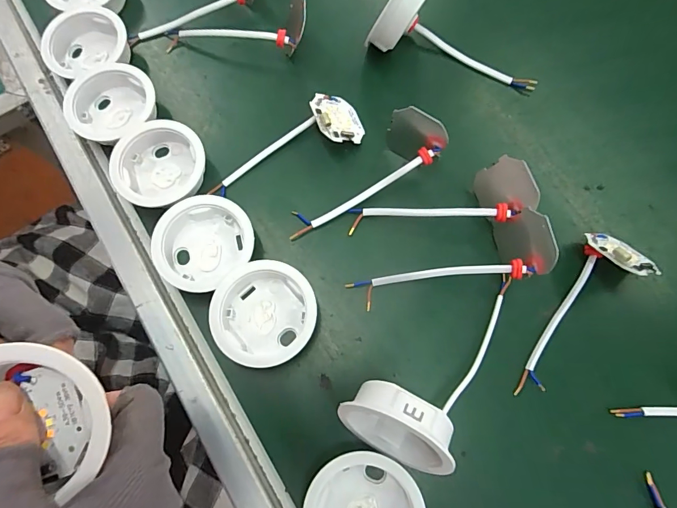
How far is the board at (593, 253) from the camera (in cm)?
28.4
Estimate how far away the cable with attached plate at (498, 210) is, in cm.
30.9
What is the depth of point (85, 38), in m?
0.351
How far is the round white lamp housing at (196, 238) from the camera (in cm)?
30.6
